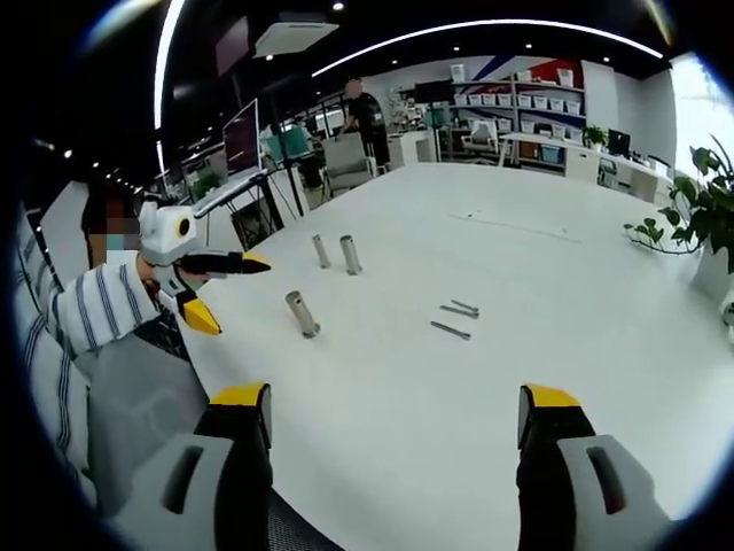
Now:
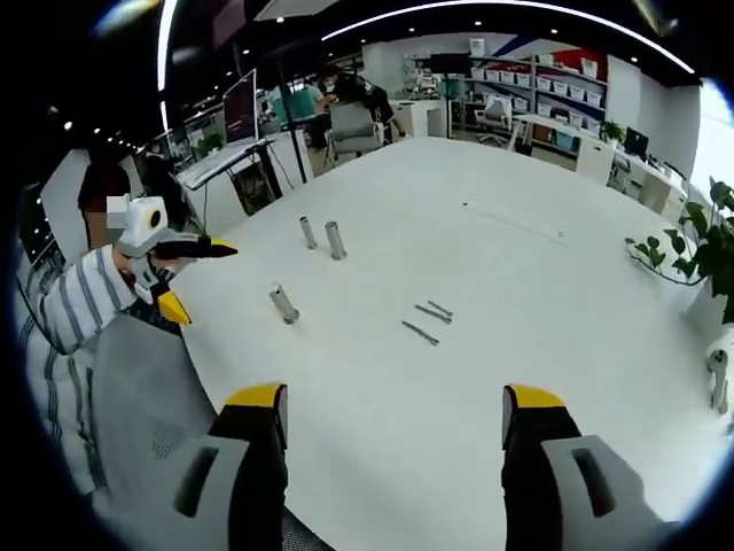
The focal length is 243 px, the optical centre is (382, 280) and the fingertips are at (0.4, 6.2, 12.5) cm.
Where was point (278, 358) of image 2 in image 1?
[299, 372]
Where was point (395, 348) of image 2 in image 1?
[426, 347]
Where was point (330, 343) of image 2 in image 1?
[356, 351]
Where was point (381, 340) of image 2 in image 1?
[411, 342]
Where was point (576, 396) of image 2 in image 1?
[596, 378]
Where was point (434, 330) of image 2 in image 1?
[463, 325]
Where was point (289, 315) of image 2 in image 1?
[309, 329]
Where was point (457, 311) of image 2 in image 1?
[481, 307]
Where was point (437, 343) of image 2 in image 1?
[469, 338]
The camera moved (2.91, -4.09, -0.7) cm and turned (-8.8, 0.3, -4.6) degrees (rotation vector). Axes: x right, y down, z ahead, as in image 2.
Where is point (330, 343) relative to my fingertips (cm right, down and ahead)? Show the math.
Same point in image 1: (356, 351)
Lens distortion: small
With the camera's turn undone = (356, 351) rotated by (8.8, -0.3, 4.6) degrees = (352, 310)
Disparity in y = 310 − 343 = -33 px
Pixels from centre = 310 − 280 = 30 px
Depth = (focal length × move down − pixels from centre × move ahead) / disparity = (243 × (-4.09) − 30 × (-0.7)) / (-33) = (-993.87 − (-21)) / (-33) = -972.87 / (-33) = 29.5 cm
Right of the camera ≈ -6.5 cm
Down from the camera ≈ 8.0 cm
Offset = (right, down, depth) − fingertips = (-6.5, 8.0, 29.5) − (0.4, 6.2, 12.5) = (-6.9, 1.8, 17.0) cm
Between the fingers? no
